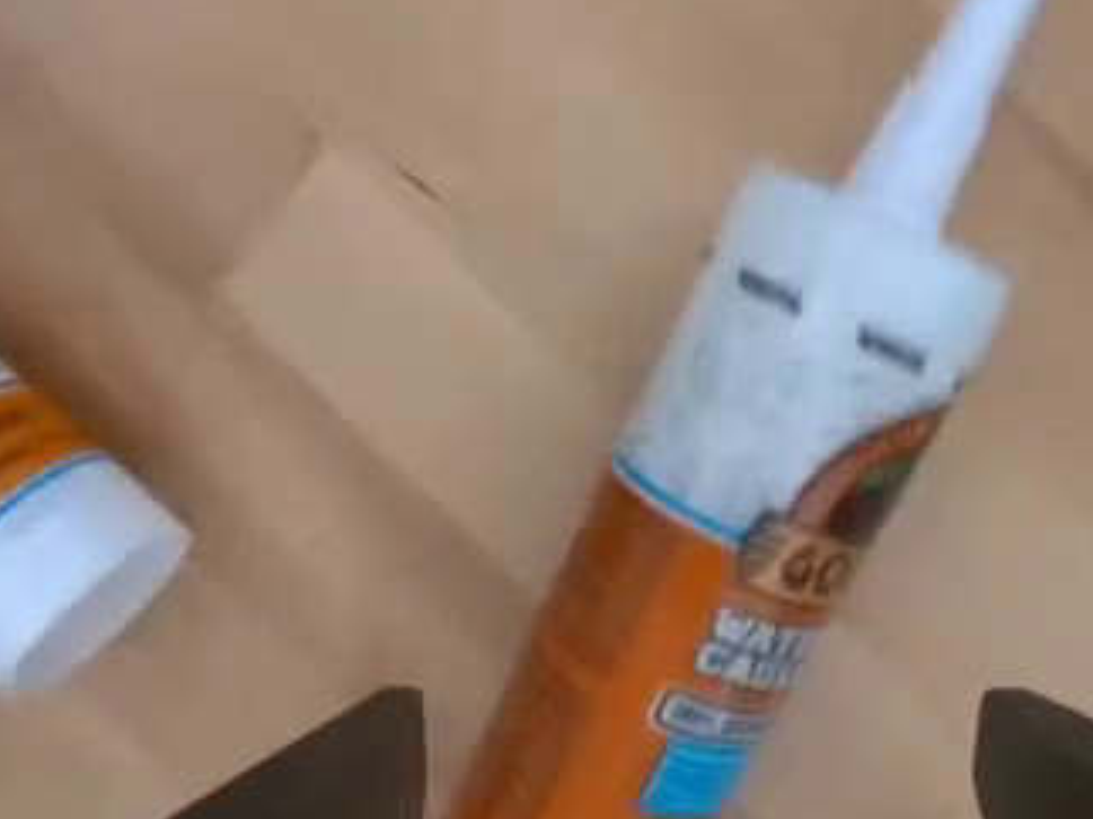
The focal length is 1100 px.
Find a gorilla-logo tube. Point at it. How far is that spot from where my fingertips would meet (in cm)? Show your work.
Where the fingertips would meet: at (708, 734), depth ≈ 10.9 cm
Gorilla-logo tube: at (715, 658), depth ≈ 18.6 cm
Forward = object depth − fingertip depth = 18.6 − 10.9 = 7.7 cm
Right of the fingertips ≈ 0.9 cm
Down from the fingertips ≈ 0.0 cm
Distance = √(forward² + right² + down²) = √(7.7² + 0.9² + 0.0²) = 7.8 cm
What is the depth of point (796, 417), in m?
0.172
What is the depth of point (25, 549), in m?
0.201
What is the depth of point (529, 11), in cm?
20.6
